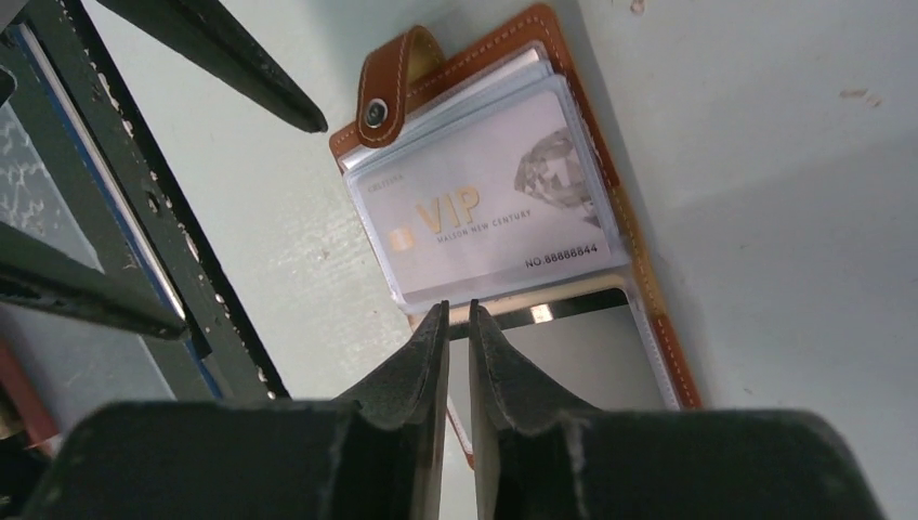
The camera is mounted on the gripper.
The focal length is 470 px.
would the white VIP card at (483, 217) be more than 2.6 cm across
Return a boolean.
true
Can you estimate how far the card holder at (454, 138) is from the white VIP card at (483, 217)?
I get 2.8 cm.
